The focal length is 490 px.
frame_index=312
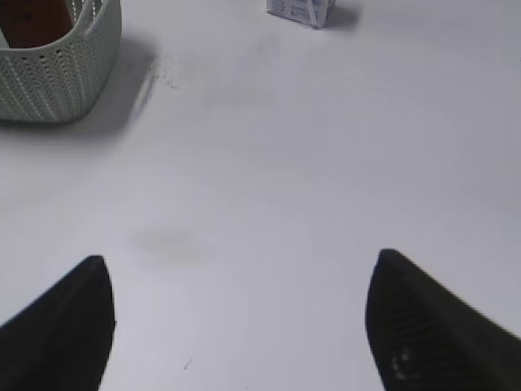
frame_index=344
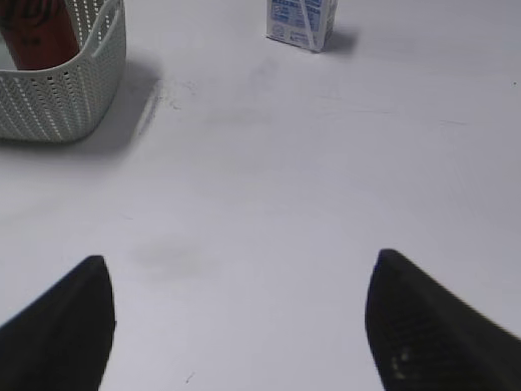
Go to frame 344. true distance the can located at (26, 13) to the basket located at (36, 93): 5.8 cm
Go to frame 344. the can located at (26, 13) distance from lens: 35.0 cm
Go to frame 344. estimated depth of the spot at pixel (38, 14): 35.5 cm
